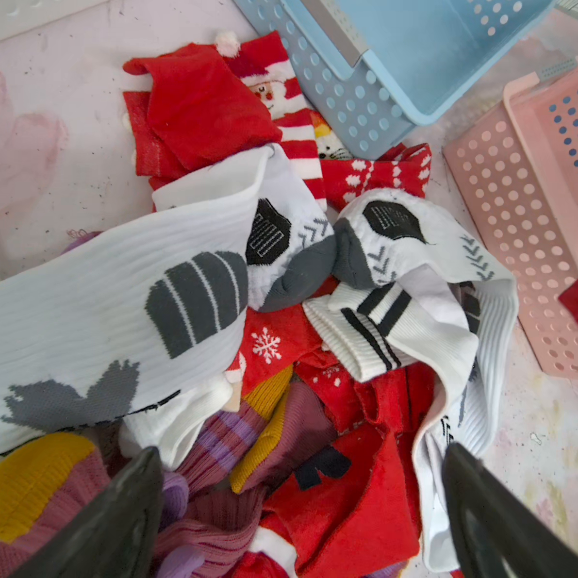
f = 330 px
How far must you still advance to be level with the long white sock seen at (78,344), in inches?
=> 3 in forward.
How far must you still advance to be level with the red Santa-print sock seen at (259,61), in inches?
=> 10 in forward.
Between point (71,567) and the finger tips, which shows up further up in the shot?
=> The finger tips are further up in the shot.
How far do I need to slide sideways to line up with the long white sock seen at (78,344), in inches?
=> Something like 4 in to the left.
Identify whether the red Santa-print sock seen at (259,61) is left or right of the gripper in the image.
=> Left!
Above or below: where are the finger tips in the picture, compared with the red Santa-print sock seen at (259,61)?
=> In the picture, the finger tips are below the red Santa-print sock seen at (259,61).
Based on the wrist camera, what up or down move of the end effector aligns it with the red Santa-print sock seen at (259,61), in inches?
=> The red Santa-print sock seen at (259,61) is 5 in up.
